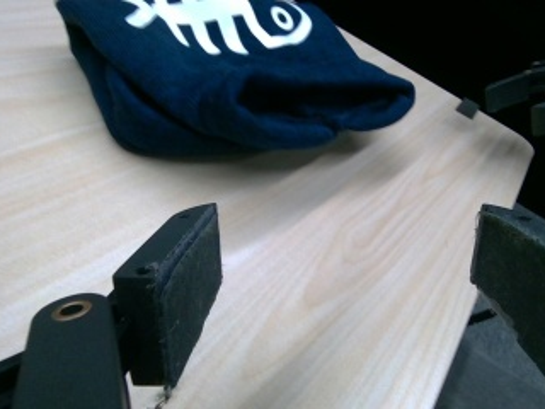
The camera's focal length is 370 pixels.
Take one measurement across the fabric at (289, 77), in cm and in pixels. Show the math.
Physical size ≈ 19.8 cm
Opposite edges: (87, 77), (399, 77)
Size in pixels = 399 − 87 = 312 px
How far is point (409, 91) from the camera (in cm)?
26.0
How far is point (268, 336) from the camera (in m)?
0.15
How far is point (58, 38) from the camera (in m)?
0.26
